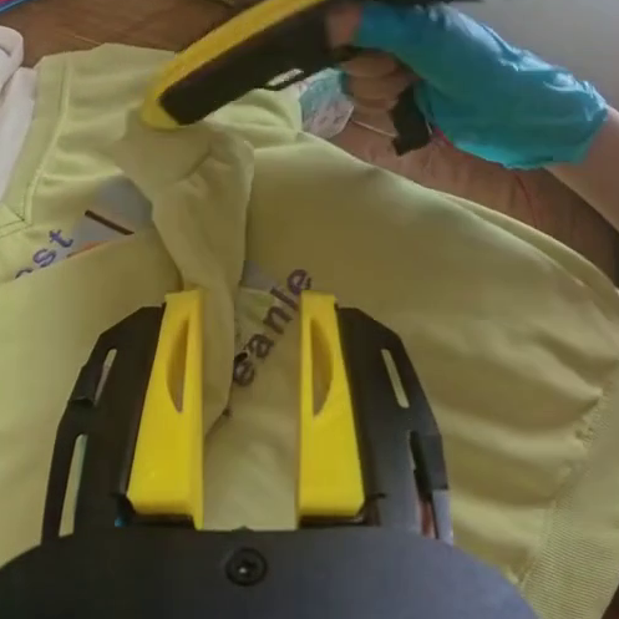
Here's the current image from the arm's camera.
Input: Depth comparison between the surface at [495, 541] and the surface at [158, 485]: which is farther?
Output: the surface at [495, 541]
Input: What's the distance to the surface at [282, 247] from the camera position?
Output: 0.239 m
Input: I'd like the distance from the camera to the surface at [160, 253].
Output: 0.221 m
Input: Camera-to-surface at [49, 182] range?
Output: 0.227 m
